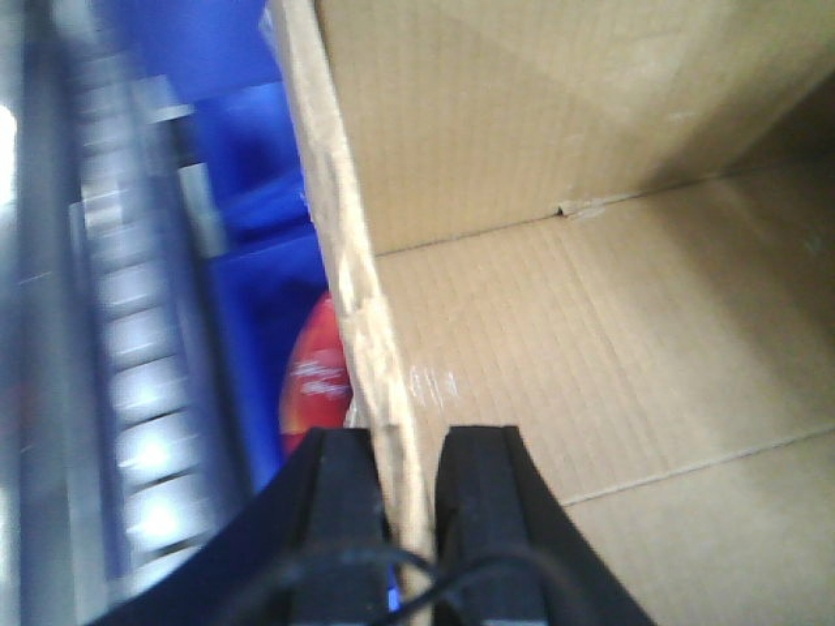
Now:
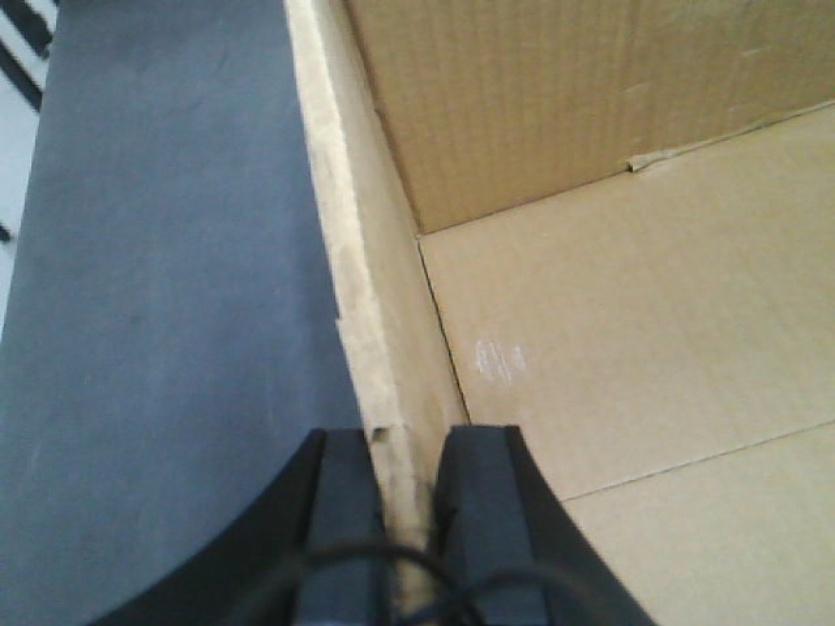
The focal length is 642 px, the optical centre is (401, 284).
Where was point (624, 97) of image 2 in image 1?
[558, 141]
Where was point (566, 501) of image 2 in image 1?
hidden
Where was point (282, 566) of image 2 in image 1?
on the gripper
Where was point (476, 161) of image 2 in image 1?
[416, 191]
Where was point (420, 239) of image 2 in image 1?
hidden
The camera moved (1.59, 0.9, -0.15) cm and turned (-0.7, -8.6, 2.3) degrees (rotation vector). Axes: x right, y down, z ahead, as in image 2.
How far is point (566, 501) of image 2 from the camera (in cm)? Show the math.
Same point in image 1: hidden, so can't triangulate
Depth ≈ 26.6 cm
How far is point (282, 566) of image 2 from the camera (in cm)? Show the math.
Same point in image 1: it moves with the camera, so can't triangulate
Depth ≈ 7.0 cm
